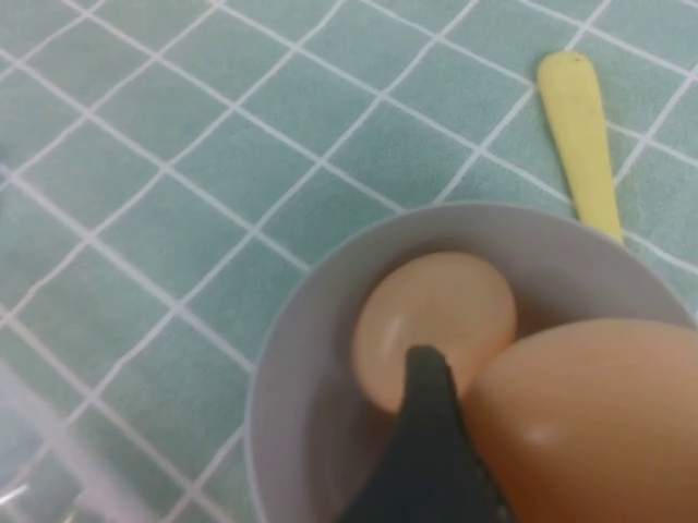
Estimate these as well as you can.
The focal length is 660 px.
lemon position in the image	Not visible
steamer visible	Nope
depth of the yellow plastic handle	264 mm
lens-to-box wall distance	Can't see any box wall
